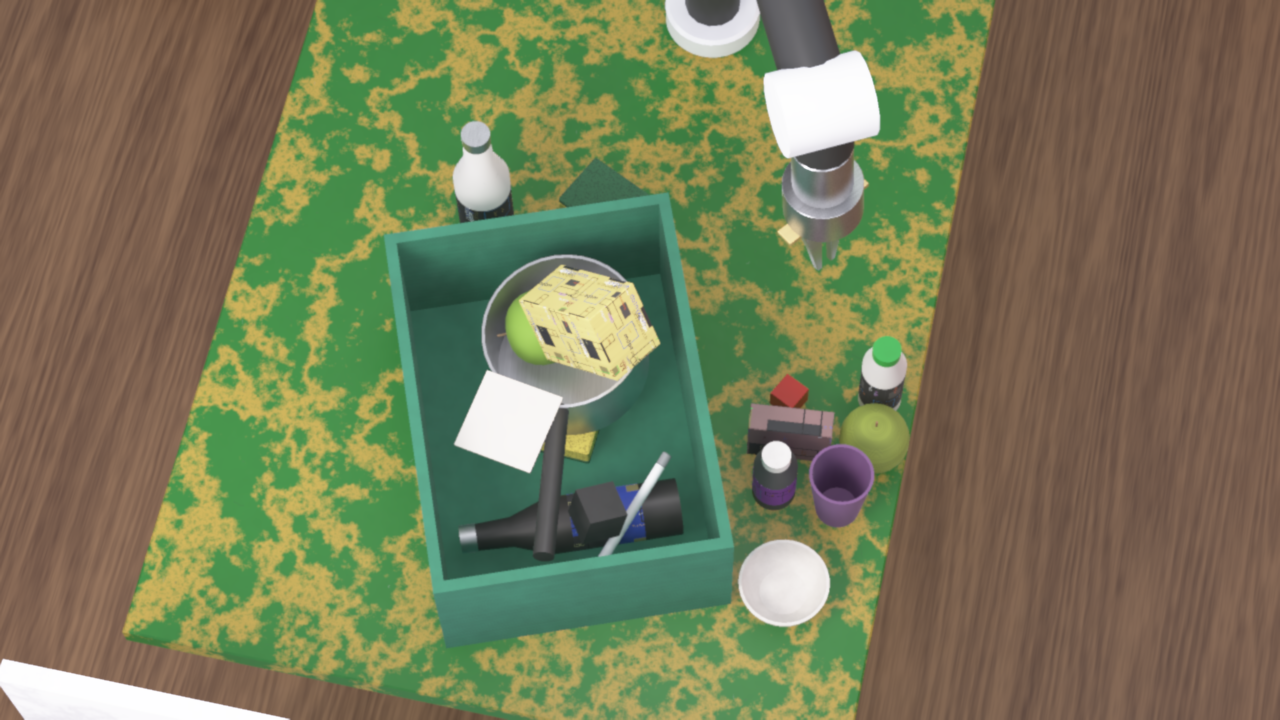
What distance is the box at (789,429) from the camera at? Reply in plain English. -> The depth of the box at (789,429) is 2.96m.
Which is at a greater distance from the camera, pixel (917,435) or the pen at (638,501)? Reply in plain English. -> Ranking pixel (917,435) and the pen at (638,501) by depth, the farther comes out as pixel (917,435).
From where this photo was taken, how far away is the bottle at (481,178)? Reply in plain English. -> The bottle at (481,178) sits 2.97m from the camera.
I wonder if the bowl at (784,583) is further away from the camera than pixel (885,640). (Y/N) -> N
Could you estimate how far pixel (658,454) is from the camera? Reply in plain English. -> Measured from the camera, pixel (658,454) is 3.02m away.
Which one's nearer, pixel (14,531) or pixel (864,181)? Reply in plain English. -> Weighing pixel (14,531) against pixel (864,181) for camera distance, the nearer is pixel (864,181).
